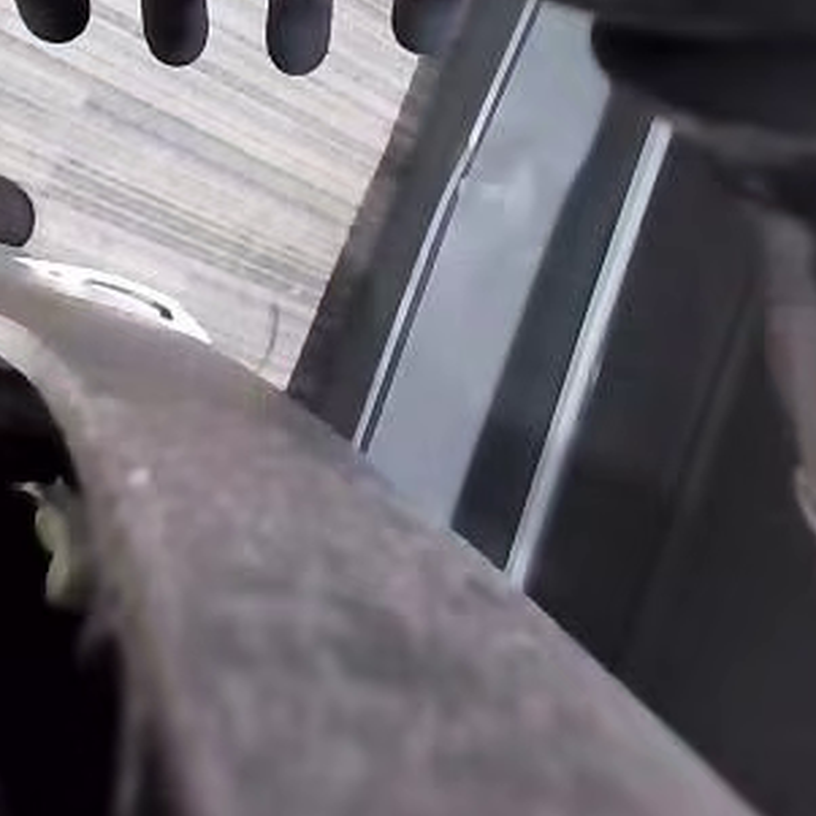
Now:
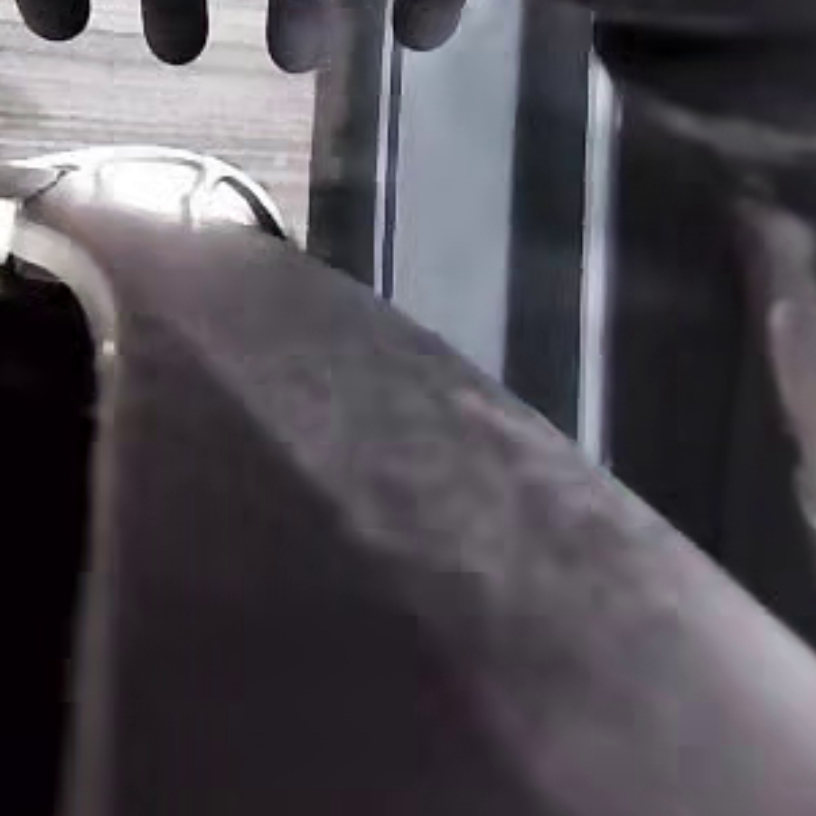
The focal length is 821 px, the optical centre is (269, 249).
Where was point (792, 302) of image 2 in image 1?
on the gripper
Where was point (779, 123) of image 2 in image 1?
on the gripper
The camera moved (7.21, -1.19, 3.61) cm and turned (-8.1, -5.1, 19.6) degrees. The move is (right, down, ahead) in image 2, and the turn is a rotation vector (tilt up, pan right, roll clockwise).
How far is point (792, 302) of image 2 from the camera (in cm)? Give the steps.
Same point in image 1: it moves with the camera, so can't triangulate
Estimated depth: about 8.2 cm
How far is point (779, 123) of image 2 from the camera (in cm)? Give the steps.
Same point in image 1: it moves with the camera, so can't triangulate
Estimated depth: about 6.8 cm
